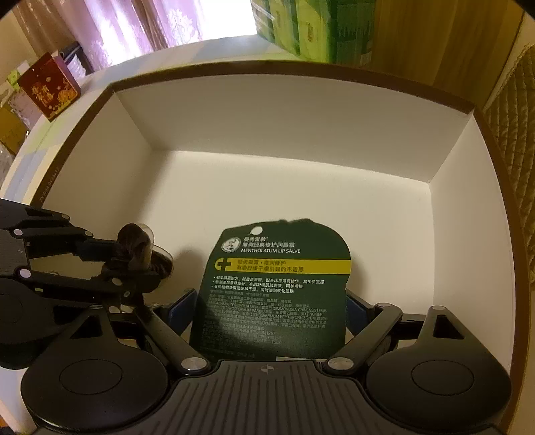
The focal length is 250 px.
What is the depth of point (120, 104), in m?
0.211
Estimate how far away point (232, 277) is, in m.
0.138
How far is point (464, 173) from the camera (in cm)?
15.5
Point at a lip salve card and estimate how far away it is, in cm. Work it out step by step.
Location: (277, 267)
Endpoints: (199, 291), (345, 288)
Span in pixels = √((345 - 199)² + (291 - 288)²) = 146 px
True span ≈ 8.0 cm
Distance from the camera = focal length × true span / span in pixels = 250 × 8.0 / 146 = 13.7 cm
